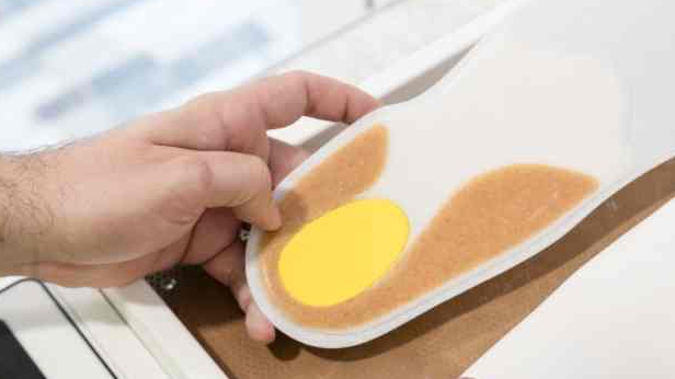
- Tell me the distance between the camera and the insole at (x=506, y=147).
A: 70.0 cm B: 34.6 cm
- A: 70.0 cm
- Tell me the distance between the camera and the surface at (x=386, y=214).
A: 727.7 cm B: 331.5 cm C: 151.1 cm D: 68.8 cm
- D: 68.8 cm
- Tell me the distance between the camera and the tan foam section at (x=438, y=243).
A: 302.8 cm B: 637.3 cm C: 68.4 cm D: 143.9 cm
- C: 68.4 cm
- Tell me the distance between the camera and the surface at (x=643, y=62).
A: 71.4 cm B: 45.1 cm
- A: 71.4 cm
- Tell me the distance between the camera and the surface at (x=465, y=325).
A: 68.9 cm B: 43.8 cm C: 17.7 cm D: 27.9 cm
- A: 68.9 cm
